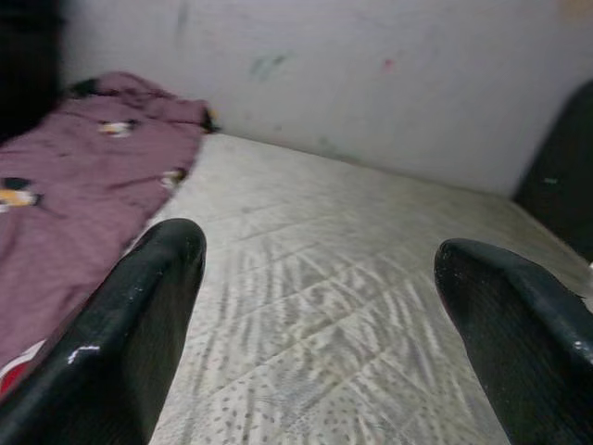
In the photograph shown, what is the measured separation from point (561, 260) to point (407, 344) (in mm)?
804

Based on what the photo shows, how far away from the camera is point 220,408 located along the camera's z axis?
1.553 ft

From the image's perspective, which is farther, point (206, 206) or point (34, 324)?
point (206, 206)

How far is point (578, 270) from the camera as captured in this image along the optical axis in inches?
44.27

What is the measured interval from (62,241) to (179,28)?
2.976ft

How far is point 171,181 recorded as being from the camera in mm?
922

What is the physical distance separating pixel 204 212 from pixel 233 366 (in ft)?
1.391

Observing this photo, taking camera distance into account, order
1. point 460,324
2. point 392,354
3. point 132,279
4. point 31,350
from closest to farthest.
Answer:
point 132,279 → point 460,324 → point 31,350 → point 392,354

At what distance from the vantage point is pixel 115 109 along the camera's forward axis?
1.151 m

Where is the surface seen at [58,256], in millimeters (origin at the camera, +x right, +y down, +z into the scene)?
(-382, 55, 599)

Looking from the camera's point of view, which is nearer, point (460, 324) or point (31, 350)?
point (460, 324)

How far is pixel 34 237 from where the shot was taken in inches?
24.70

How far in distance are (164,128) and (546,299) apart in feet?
4.055

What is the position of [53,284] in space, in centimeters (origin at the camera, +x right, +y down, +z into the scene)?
(-35.5, 9.0, 54.3)

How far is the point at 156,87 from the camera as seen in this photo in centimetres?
129.9

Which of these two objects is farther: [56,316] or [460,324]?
[56,316]

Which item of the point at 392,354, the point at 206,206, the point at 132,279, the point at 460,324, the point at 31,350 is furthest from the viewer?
the point at 206,206

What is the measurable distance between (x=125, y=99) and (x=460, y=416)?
125.7 centimetres

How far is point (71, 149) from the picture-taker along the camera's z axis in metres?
0.912

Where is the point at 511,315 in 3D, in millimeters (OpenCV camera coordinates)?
(40, 18, 70)

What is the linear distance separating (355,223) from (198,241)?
0.933 m

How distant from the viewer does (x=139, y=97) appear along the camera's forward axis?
4.072ft

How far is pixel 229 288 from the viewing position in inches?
26.32
